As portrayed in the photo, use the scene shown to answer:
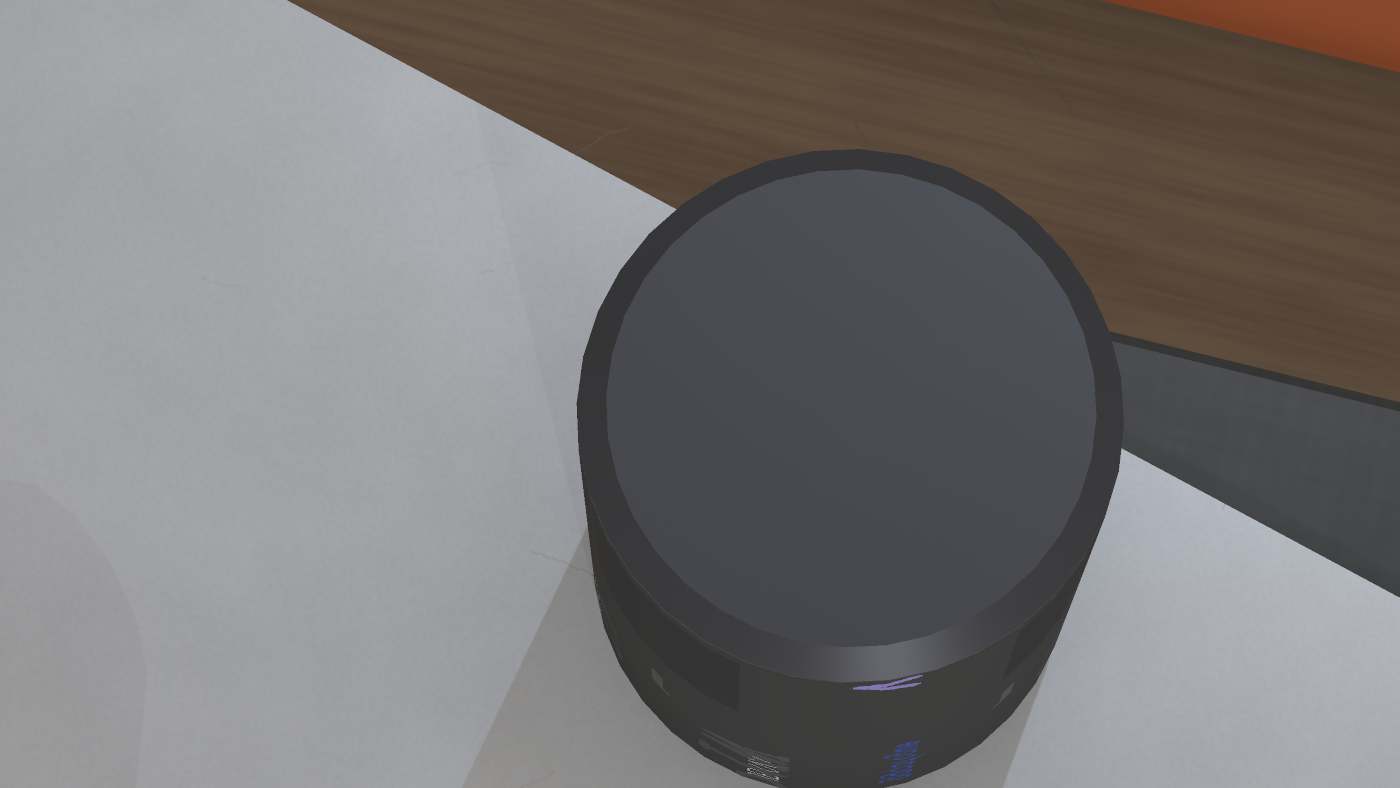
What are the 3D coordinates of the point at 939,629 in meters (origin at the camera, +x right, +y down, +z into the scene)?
(0.032, 0.031, 0.656)

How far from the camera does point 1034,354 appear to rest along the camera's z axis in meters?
0.665

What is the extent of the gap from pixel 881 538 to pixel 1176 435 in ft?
0.425

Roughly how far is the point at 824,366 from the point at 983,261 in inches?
1.03

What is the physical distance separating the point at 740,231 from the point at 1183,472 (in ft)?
0.437

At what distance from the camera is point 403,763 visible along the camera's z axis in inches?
30.06

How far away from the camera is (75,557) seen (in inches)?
30.35

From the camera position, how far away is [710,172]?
1.632m

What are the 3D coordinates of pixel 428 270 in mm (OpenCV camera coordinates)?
(-43, -20, 781)

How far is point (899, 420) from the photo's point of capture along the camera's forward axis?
0.663 m

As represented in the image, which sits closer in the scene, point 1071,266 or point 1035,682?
point 1071,266

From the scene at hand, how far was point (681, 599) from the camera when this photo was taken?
2.163ft

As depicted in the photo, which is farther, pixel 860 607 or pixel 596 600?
pixel 596 600

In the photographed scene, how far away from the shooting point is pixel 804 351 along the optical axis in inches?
26.18

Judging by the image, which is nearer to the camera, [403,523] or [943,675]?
[943,675]

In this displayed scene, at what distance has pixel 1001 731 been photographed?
764 millimetres

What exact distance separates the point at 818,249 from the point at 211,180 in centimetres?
15.0
